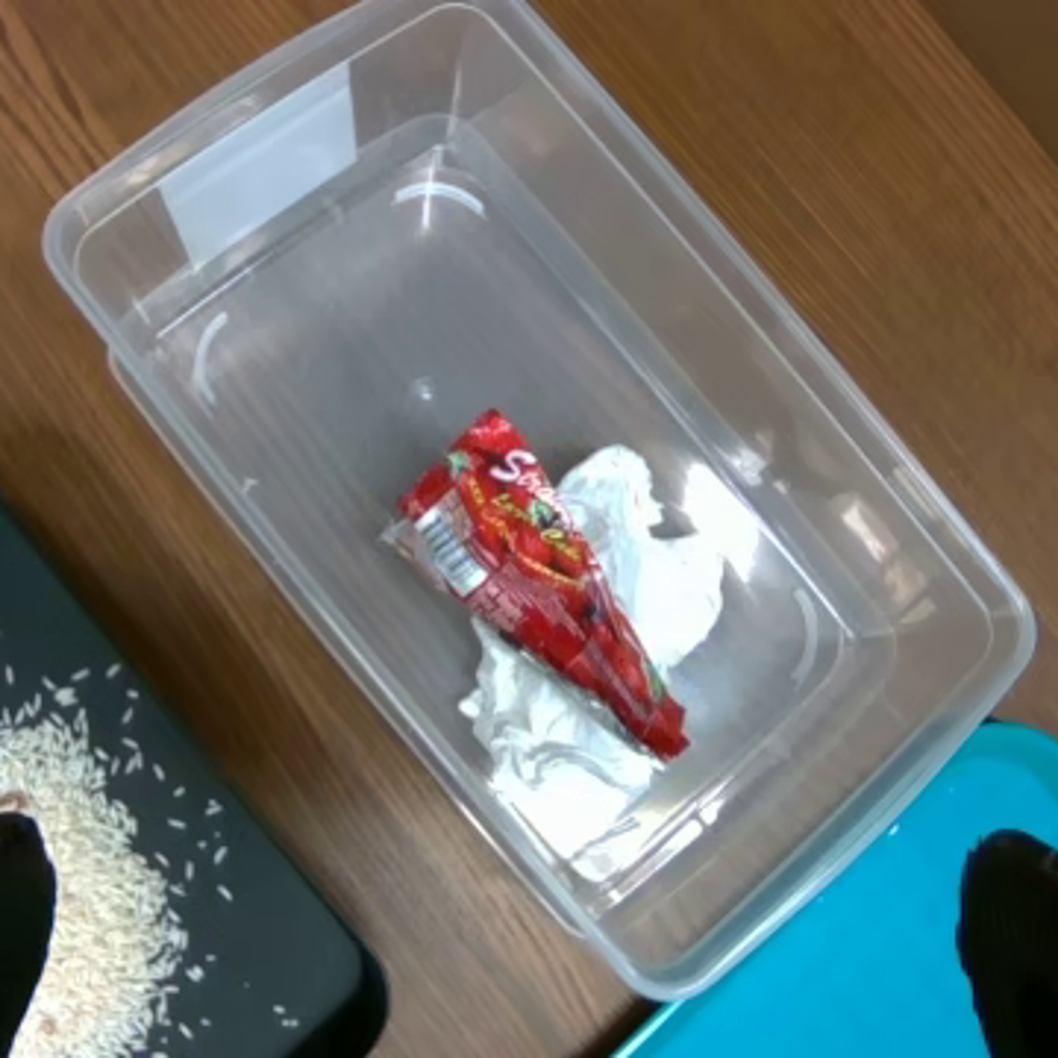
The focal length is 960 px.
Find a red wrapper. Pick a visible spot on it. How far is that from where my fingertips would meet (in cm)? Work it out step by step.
Where the fingertips would meet: at (504, 870), depth ≈ 9.5 cm
Red wrapper: at (492, 539), depth ≈ 33.7 cm
Ahead = object depth − fingertip depth = 33.7 − 9.5 = 24.2 cm
Right of the fingertips ≈ -0.7 cm
Down from the fingertips ≈ -3.1 cm
Distance = √(ahead² + right² + down²) = √(24.2² + (-0.7)² + (-3.1)²) = 24.4 cm
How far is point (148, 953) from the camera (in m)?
0.357
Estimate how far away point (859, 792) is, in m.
0.314
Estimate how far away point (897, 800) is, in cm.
30.3
